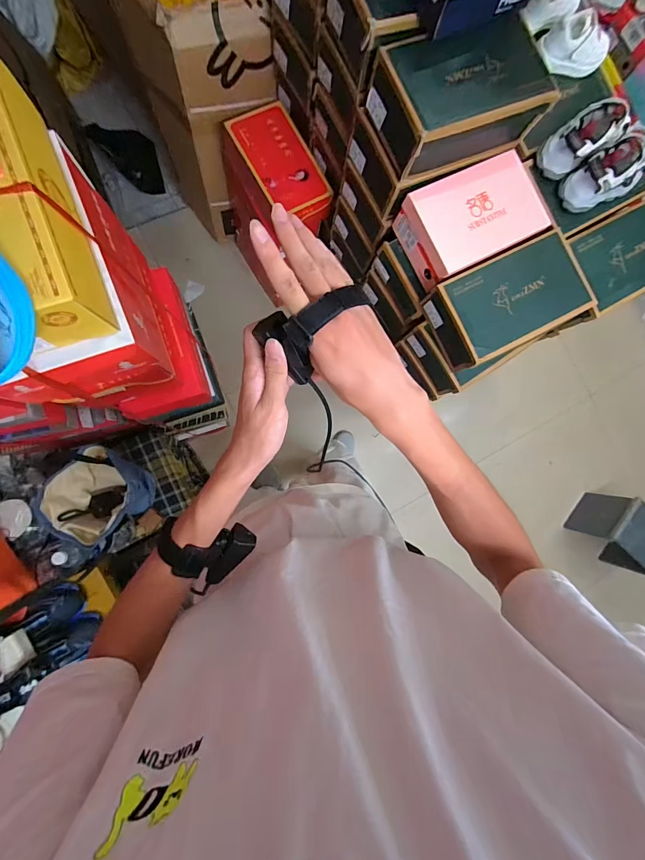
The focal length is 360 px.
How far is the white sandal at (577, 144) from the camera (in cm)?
77.3
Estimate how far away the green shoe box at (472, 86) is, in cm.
71.7
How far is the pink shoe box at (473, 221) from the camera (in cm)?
81.5
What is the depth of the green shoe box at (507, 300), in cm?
81.5
